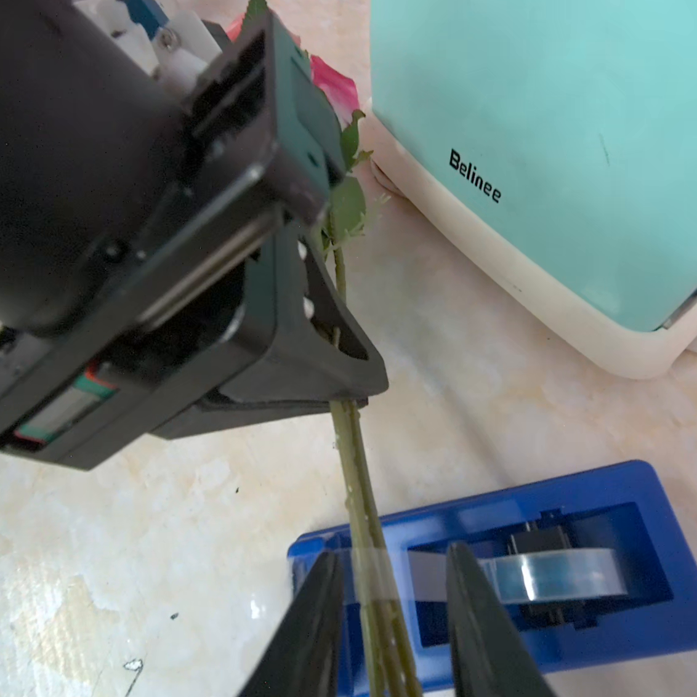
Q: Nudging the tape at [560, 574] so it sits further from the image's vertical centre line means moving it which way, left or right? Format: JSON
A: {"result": "right"}
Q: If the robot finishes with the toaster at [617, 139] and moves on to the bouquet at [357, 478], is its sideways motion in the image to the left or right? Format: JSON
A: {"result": "left"}
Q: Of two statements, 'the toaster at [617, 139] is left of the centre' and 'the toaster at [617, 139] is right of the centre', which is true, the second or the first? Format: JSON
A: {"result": "the second"}
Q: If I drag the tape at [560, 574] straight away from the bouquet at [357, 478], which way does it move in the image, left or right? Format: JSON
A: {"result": "right"}
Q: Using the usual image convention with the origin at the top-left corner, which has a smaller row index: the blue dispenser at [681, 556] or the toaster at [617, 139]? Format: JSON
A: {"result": "the toaster"}
